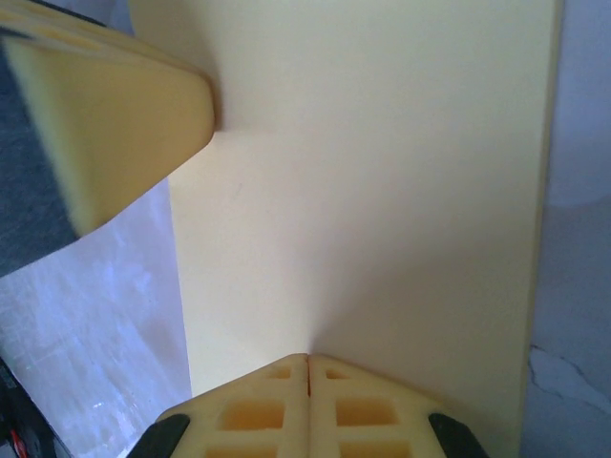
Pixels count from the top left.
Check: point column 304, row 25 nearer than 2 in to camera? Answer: No.
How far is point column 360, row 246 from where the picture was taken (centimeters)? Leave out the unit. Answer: 7.7
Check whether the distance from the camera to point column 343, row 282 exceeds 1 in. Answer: Yes.
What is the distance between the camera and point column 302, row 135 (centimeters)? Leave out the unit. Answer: 8.0
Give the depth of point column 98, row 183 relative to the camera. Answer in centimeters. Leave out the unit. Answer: 7.0
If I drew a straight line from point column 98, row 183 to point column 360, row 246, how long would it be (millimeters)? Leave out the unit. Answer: 52
